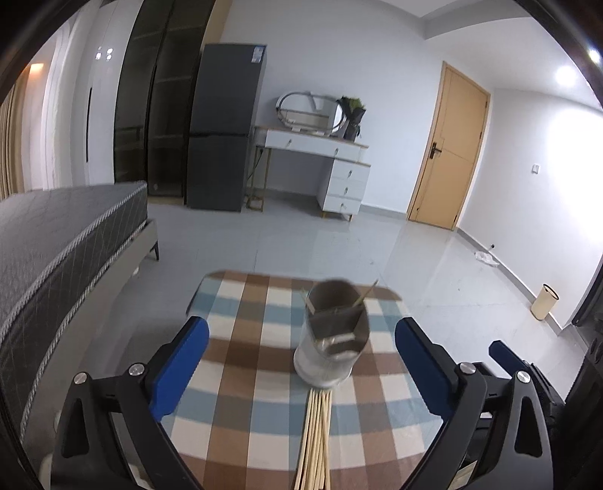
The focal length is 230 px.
Input: The surface at (436, 166) from the checked table at (241, 415), distance?
Output: 9.8 ft
Input: The surface at (454, 301) from the surface at (447, 328), distance?
Output: 1.1 ft
Input: The surface at (199, 290) from the surface at (440, 140), distance?
Output: 9.5 ft
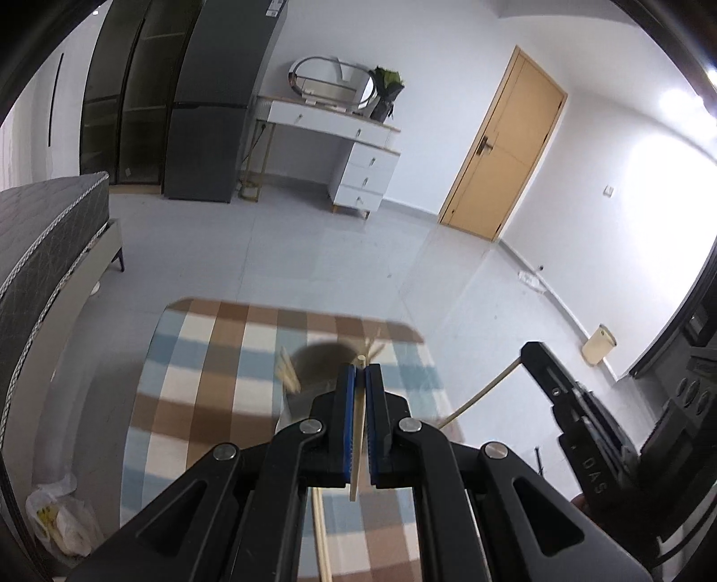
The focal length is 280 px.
Input: The surface at (496, 291) from the checked tabletop at (202, 358), distance?
Output: 6.7 ft
Input: The surface at (303, 401) from the surface at (592, 255), distance?
Output: 9.2 ft
Input: The surface at (485, 104) from the surface at (248, 124), distance?
Output: 6.6 ft
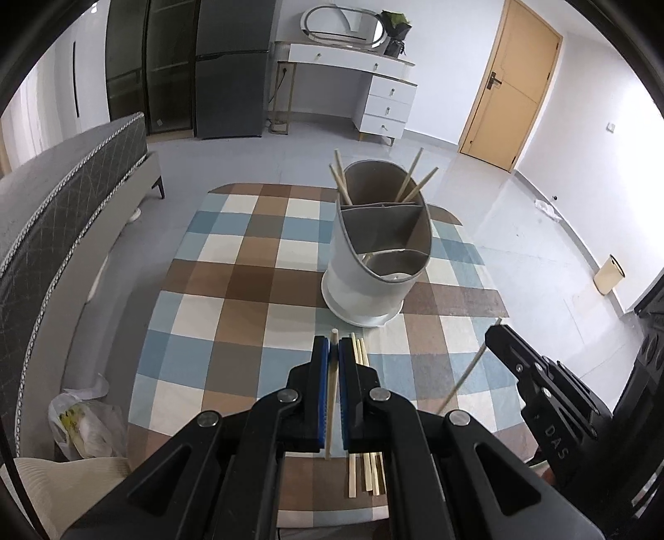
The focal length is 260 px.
Input: The checked tablecloth at (233, 266) from the grey-and-white utensil holder at (373, 258), distance?
Output: 0.7 ft
Input: The surface at (164, 397) from the surface at (238, 201), distance?
Output: 1.2 ft
Input: The surface at (461, 185) from the surface at (502, 353), distance?
Output: 6.0 ft
